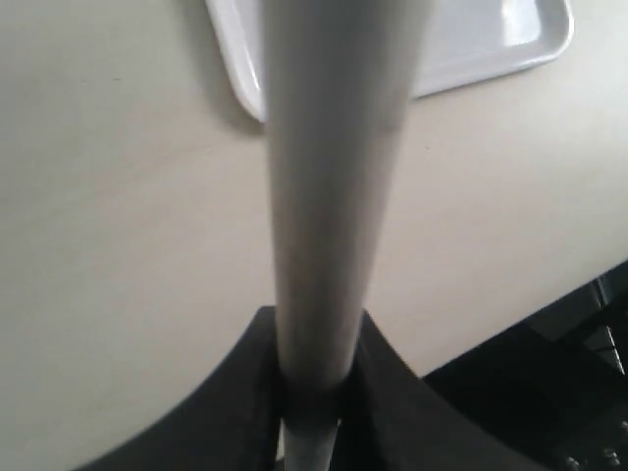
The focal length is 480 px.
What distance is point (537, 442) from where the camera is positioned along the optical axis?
340mm

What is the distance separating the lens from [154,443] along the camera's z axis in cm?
6.3

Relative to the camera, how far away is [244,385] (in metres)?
0.080

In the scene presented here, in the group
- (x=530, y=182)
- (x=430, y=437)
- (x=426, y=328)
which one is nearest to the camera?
(x=430, y=437)

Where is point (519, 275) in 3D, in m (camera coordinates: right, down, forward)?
(0.151, 0.045, 0.355)

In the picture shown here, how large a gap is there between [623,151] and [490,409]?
8.84 inches

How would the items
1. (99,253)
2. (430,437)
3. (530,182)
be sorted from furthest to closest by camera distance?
(530,182) → (99,253) → (430,437)

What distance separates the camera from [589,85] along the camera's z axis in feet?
1.233

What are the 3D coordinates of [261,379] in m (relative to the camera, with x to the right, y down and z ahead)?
(-0.009, 0.028, 0.082)

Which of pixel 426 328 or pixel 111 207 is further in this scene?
pixel 426 328

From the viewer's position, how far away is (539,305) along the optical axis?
1.178ft

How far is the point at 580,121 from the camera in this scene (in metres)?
0.373

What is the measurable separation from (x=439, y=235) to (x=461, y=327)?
6.6 cm

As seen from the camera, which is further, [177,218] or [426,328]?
[426,328]

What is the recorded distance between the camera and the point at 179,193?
29.7 cm

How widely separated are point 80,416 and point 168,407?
1.88 inches

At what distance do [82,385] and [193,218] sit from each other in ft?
0.372

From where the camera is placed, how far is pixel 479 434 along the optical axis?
2.67 inches

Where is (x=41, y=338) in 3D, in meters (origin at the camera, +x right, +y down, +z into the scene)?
(-0.153, 0.070, 0.276)

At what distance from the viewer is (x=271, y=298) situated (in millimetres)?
309

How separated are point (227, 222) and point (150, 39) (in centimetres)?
12.0

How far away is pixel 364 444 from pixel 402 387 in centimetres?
1.1

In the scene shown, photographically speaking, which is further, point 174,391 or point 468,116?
point 468,116
